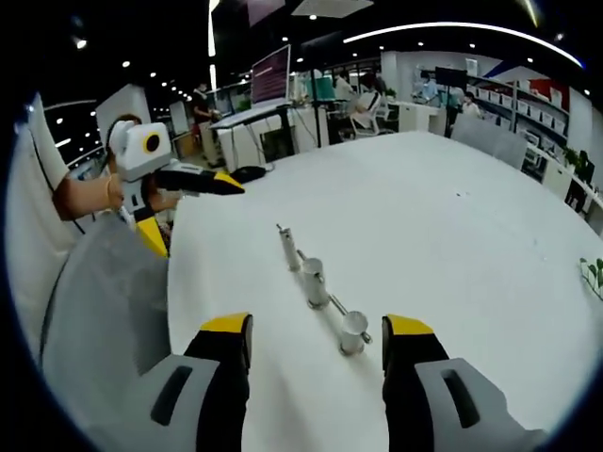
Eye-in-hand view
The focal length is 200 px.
The surface at (230, 322) is at a depth of 9.2 cm.
Between the surface at (399, 90) and the surface at (301, 242), the one that comes first in depth is the surface at (301, 242).
Measured point to point, the surface at (230, 322) and the surface at (265, 169) are 49.2 cm apart.
The 3D distance between the surface at (434, 269) and the surface at (399, 90) comes to 605.3 cm.
The surface at (238, 233) lies at roughly 33.7 cm from the camera.
